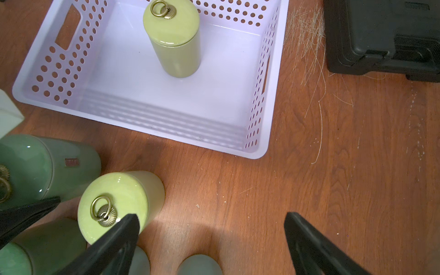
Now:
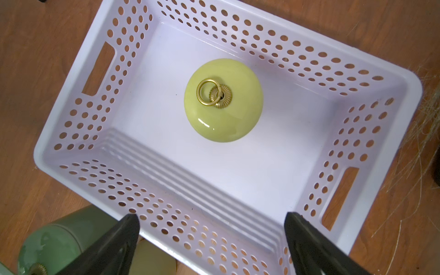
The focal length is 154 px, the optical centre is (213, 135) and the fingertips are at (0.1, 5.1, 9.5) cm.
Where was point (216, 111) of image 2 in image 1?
[167, 21]
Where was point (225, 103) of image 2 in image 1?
[173, 14]
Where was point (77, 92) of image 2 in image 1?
[50, 41]
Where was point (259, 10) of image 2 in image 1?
out of view
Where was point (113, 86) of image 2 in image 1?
[82, 47]
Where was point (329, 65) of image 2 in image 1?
out of view
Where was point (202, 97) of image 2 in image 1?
[155, 12]
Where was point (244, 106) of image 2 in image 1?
[186, 17]
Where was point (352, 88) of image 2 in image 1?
[259, 15]
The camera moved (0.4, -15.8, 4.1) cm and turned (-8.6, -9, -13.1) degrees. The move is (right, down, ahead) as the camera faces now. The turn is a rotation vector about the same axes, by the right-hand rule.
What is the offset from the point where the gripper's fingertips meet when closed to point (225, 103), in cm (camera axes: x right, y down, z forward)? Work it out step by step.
Match in image 1: (173, 14)
Lens distortion: small, but non-square pixels can throw off triangulation
Estimated depth ~ 14.6 cm
Right of the camera ~ 1.2 cm
Down from the camera ~ -2.8 cm
Offset = (right, down, depth) - fingertips = (1.2, -2.8, 14.6) - (0.1, 5.1, 9.5) = (1.1, -7.9, 5.1) cm
Between the fingers? no
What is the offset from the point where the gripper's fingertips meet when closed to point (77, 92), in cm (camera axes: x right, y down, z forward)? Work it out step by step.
Match in image 1: (50, 41)
Lens distortion: small
Without the rotation = (50, 41) rotated by (8.6, 9, 13.1) degrees = (105, -11)
Disparity in y = -11 - 92 = -103 px
Pixels from centre = -11 - 135 = -146 px
Depth = (focal length * move down - pixels from centre * move ahead) / disparity = (154 * (-15.8) - (-146) * 4.1) / (-103) = (-2433.2 - (-598.6)) / (-103) = -1834.6 / (-103) = 17.8 cm
Right of the camera ~ -15.7 cm
Down from the camera ~ -4.6 cm
Offset = (right, down, depth) - fingertips = (-15.7, -4.6, 17.8) - (0.1, 5.1, 9.5) = (-15.8, -9.7, 8.3) cm
Between the fingers? no
